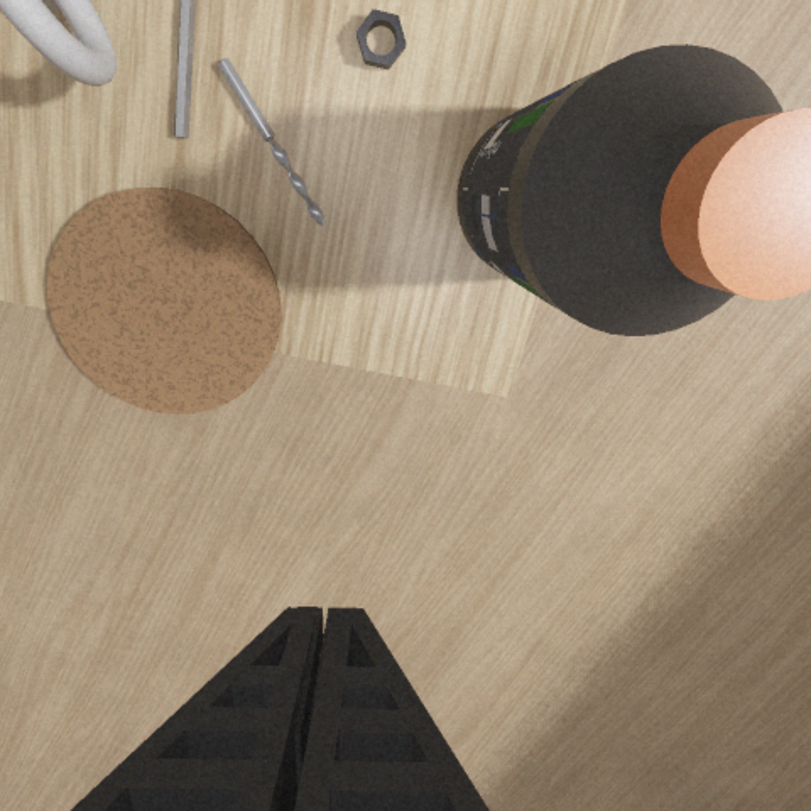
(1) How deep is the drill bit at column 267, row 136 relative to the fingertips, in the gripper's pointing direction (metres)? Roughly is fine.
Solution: 0.17 m
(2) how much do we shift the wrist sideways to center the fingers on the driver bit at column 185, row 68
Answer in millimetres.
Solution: left by 67 mm
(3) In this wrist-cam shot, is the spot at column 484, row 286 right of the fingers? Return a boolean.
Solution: true
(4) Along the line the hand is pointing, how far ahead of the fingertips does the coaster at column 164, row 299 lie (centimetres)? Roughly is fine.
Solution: 17 cm
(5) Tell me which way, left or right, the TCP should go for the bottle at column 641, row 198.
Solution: right
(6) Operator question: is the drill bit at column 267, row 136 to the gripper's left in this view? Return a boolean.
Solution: true
